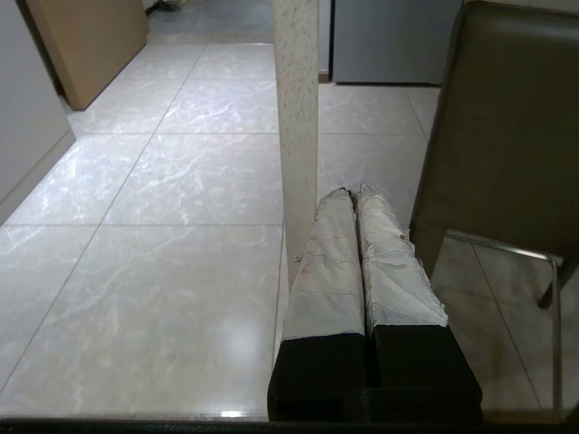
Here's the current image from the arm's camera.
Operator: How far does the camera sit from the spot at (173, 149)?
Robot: 1.644 m.
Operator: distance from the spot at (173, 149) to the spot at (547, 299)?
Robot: 1.418 m.
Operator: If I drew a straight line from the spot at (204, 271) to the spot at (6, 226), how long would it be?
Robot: 0.693 m.
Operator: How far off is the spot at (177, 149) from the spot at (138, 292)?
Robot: 0.733 m.
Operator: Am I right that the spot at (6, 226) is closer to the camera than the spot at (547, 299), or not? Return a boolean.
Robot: False
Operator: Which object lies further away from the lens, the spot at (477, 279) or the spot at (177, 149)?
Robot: The spot at (177, 149).
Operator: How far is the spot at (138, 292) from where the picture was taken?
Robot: 1.092 m.
